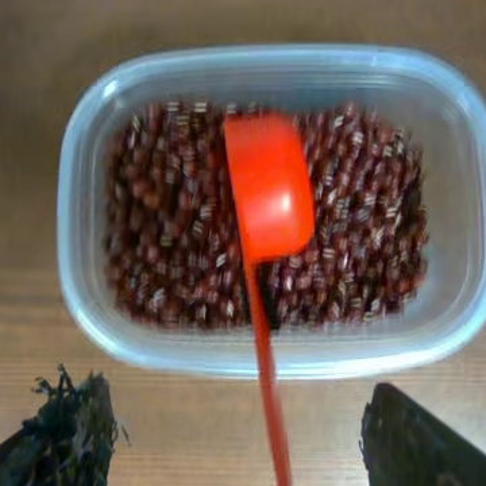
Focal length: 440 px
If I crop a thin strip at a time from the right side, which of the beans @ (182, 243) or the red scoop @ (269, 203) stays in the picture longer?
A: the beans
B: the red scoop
A
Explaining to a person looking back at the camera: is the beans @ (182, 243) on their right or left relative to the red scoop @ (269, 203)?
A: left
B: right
B
